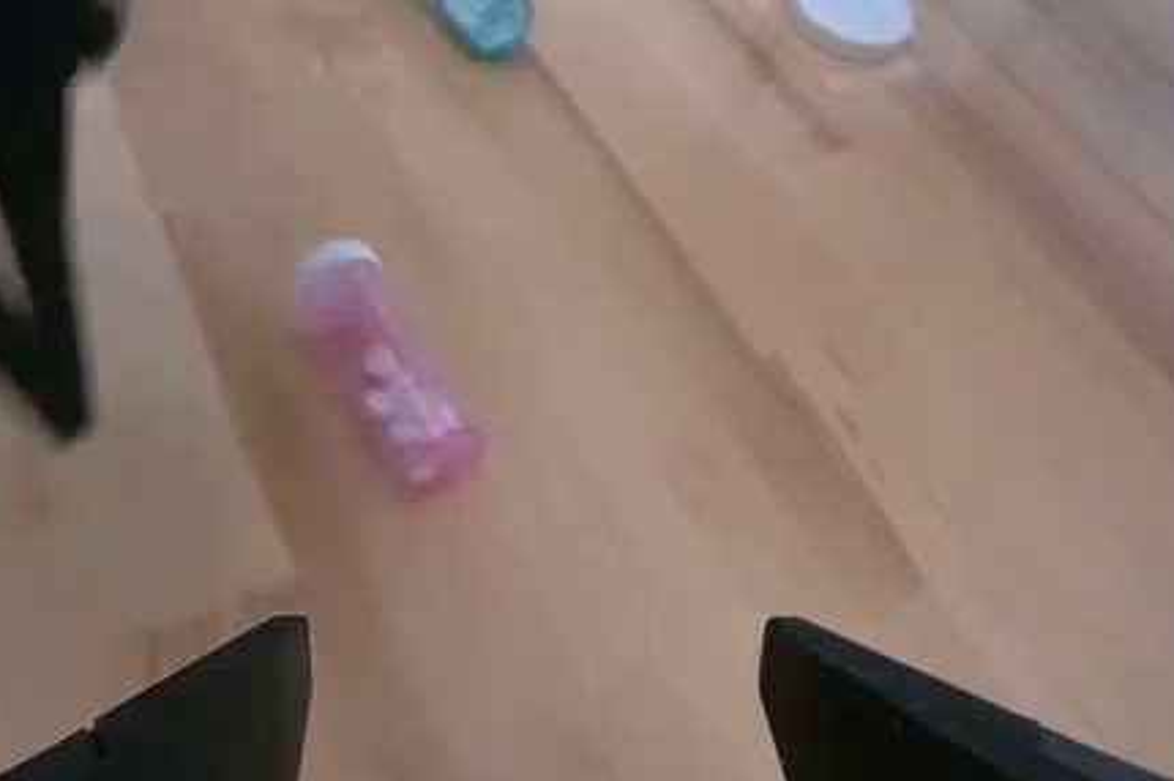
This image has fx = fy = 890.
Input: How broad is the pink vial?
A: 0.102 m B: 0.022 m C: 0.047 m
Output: B
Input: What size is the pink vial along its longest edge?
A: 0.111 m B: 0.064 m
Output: B
